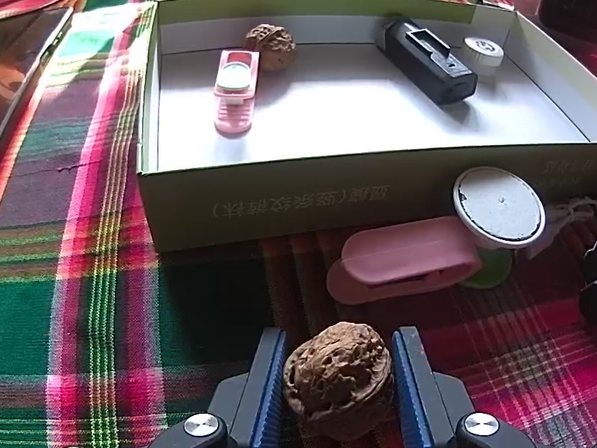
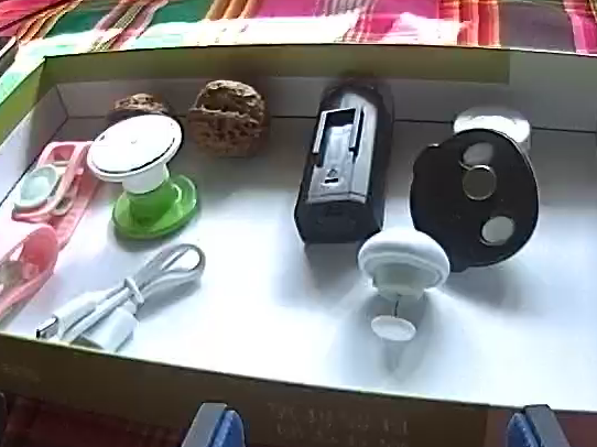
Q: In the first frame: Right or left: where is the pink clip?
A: right
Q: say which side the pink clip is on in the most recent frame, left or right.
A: left
